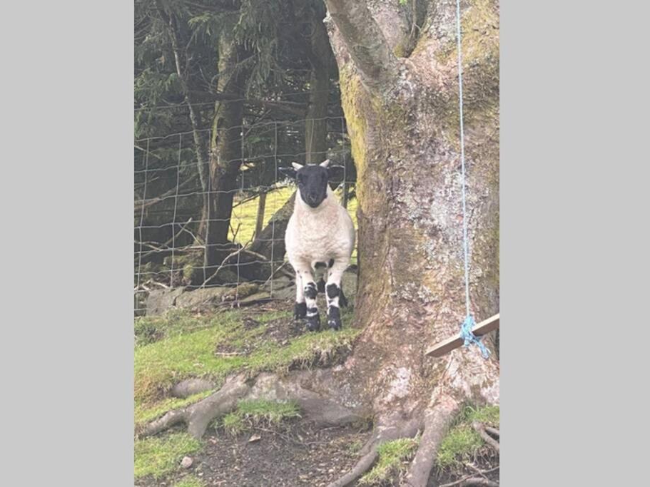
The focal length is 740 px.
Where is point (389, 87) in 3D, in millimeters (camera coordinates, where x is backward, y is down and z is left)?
(-5166, -1096, -450)

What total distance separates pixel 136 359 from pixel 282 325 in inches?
49.6

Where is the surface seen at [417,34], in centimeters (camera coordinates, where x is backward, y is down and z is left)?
(-575, -163, -72)

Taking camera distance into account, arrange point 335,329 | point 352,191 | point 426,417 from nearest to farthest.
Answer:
point 426,417 → point 335,329 → point 352,191

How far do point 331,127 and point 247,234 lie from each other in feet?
4.98

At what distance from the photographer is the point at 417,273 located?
520cm

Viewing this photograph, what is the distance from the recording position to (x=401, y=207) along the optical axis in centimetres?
533

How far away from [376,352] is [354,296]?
1.45m

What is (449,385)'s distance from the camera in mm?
4853

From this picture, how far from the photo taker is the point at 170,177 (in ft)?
27.2

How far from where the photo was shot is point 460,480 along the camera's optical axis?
14.8ft

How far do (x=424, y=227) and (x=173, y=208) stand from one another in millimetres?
3945

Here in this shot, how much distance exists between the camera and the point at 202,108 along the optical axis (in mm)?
8126

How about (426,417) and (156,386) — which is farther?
(156,386)

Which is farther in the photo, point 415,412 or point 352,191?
point 352,191

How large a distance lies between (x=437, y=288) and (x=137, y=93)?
4.43 metres

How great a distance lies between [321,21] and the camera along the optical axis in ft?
24.4

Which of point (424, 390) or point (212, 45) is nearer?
point (424, 390)

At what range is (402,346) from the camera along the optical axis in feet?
16.8

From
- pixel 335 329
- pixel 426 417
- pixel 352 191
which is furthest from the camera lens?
pixel 352 191

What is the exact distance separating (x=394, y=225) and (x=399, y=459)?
165 centimetres

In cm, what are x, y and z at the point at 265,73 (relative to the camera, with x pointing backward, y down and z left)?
(-757, -176, 62)

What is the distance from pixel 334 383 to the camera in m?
5.24
